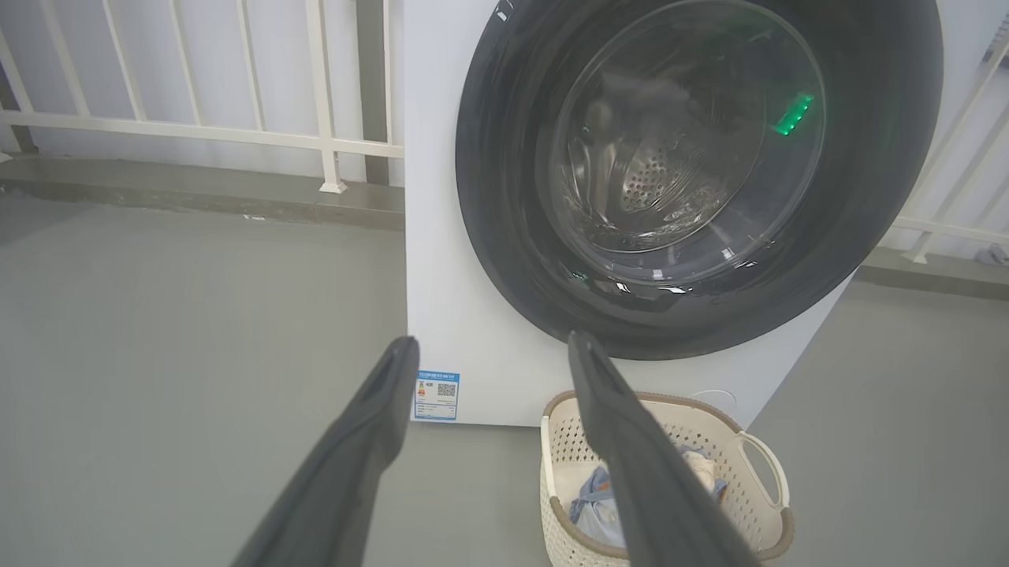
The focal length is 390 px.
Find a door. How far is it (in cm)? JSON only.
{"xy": [505, 180], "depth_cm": 39.1}
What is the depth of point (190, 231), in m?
1.053
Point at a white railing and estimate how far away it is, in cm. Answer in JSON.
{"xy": [196, 129], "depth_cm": 108.7}
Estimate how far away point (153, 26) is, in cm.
94.1
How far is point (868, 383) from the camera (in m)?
0.846
